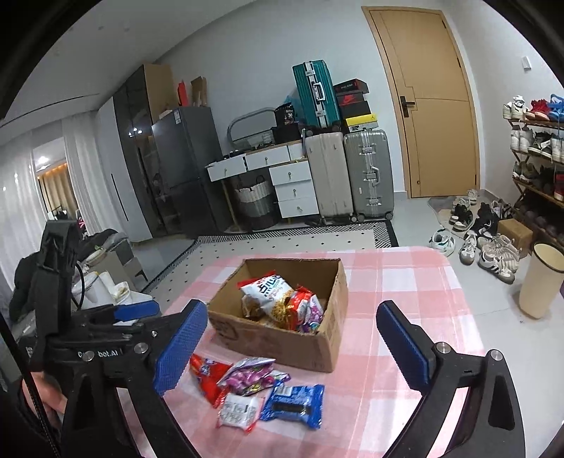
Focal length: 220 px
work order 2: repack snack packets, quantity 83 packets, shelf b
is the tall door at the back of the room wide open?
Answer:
no, the door is shut.
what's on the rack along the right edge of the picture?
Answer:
it's holding pairs of shoes.
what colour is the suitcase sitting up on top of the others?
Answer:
dark green or teal
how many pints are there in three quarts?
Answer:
six pints
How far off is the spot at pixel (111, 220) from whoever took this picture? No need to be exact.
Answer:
2910 mm.
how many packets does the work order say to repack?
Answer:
83 packets
